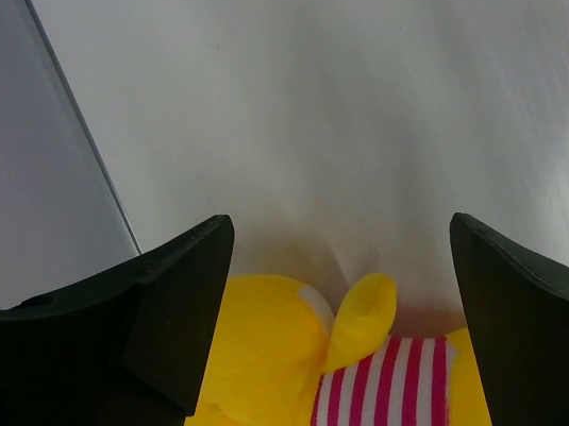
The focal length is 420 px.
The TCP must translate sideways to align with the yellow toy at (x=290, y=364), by 22mm left.
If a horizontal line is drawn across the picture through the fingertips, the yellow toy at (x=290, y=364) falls below it.
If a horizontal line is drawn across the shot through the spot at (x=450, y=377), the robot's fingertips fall above it.
